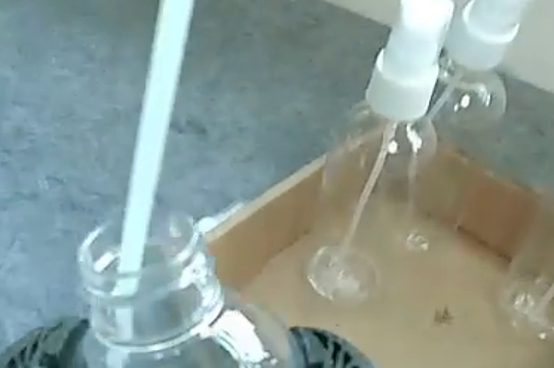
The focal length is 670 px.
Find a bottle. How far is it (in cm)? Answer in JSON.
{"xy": [369, 177], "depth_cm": 27.2}
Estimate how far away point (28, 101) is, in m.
0.42
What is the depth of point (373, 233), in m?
0.31
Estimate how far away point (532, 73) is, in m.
0.46
